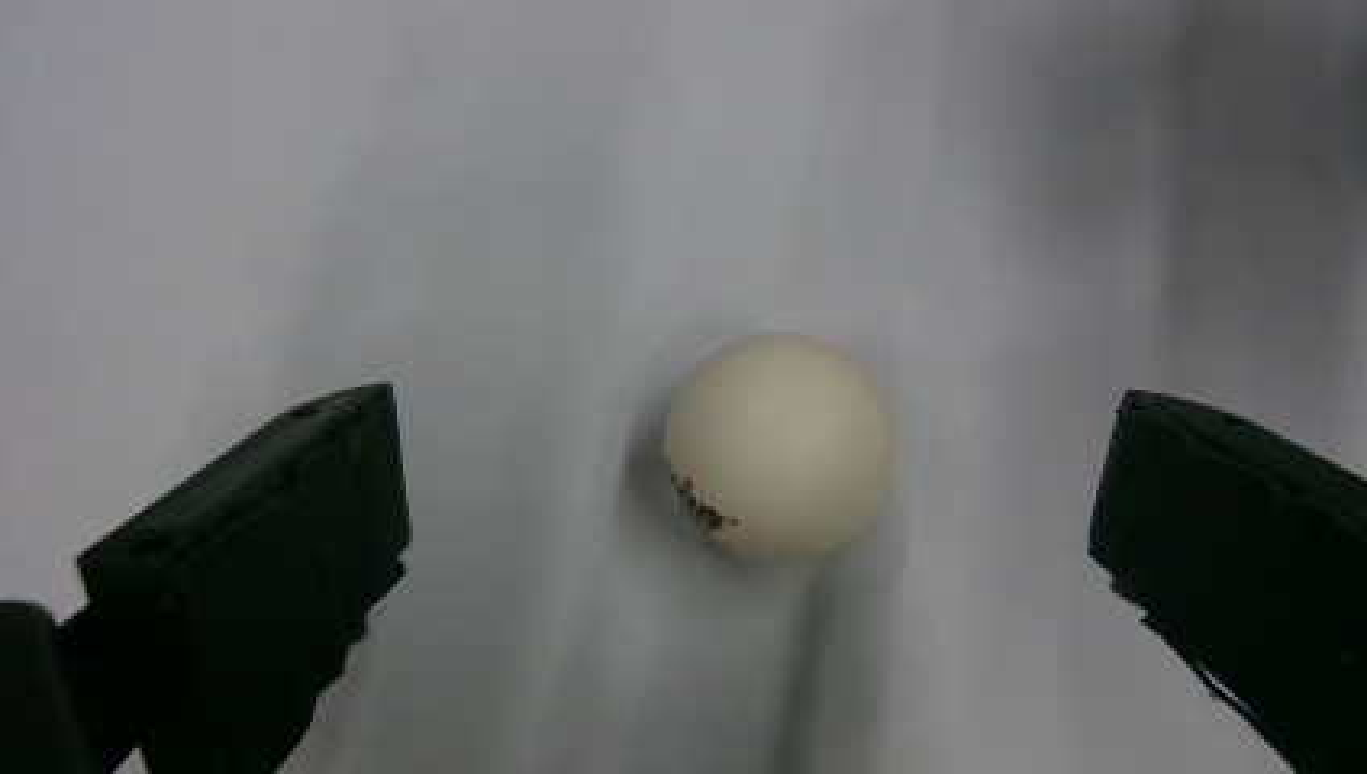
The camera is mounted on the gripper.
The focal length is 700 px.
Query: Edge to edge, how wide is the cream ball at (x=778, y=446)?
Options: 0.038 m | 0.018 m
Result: 0.038 m
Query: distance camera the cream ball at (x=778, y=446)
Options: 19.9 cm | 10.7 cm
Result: 10.7 cm
